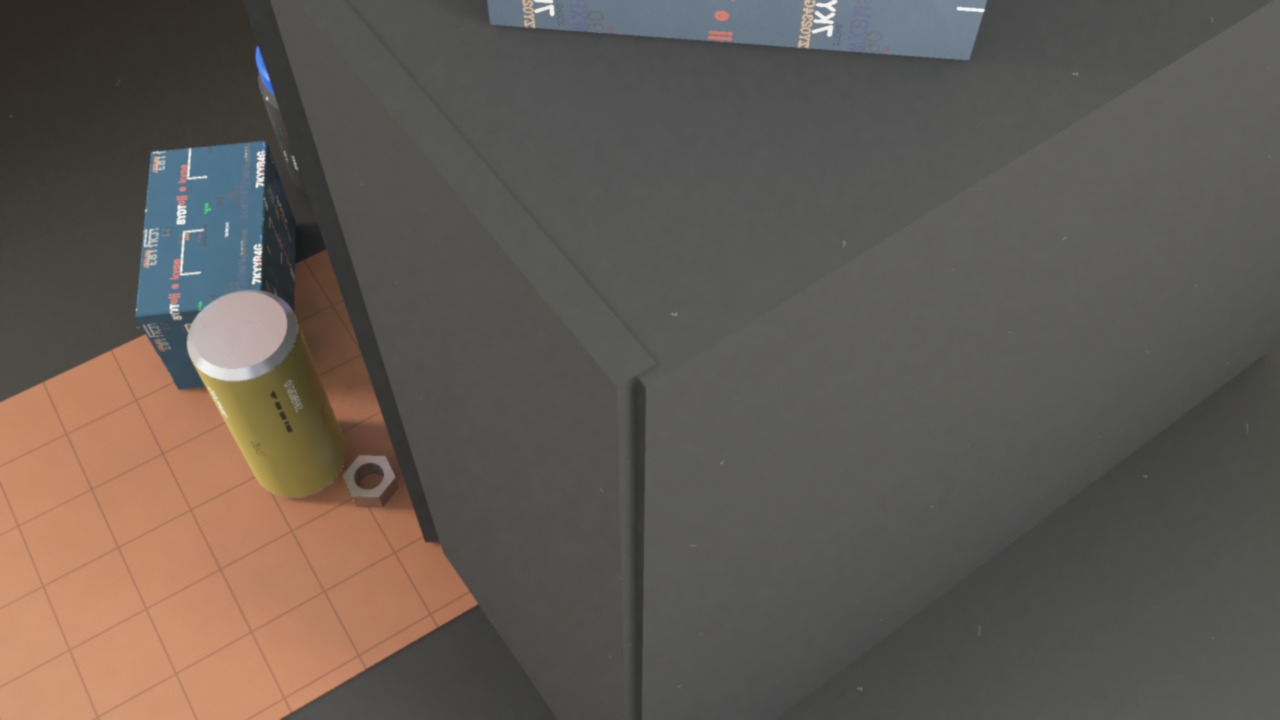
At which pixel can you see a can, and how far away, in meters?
[268, 391], 0.622 meters

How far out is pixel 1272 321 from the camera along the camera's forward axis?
0.706 metres

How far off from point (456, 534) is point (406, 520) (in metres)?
0.103

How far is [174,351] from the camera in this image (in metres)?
0.722

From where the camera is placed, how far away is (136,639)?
67.4 cm

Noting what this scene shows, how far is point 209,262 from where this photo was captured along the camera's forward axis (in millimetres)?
709

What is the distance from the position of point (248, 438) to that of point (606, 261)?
0.414 metres

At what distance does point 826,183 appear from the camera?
0.310 m

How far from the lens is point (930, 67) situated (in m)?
0.331

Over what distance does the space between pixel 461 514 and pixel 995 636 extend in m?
0.299

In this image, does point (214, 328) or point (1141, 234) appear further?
point (214, 328)

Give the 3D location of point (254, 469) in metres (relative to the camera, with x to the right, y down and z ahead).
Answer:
(-0.211, 0.060, 0.697)

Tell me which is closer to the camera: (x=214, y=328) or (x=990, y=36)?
(x=990, y=36)

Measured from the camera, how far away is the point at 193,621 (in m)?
0.679

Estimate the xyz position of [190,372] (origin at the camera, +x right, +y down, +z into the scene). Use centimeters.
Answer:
(-26.1, 0.7, 74.2)

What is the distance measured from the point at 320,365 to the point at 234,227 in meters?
0.097

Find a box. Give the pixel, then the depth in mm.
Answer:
[210,241], 717 mm

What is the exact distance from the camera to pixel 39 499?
28.25 inches

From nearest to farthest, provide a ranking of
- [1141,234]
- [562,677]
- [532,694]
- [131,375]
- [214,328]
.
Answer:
[1141,234], [562,677], [214,328], [532,694], [131,375]
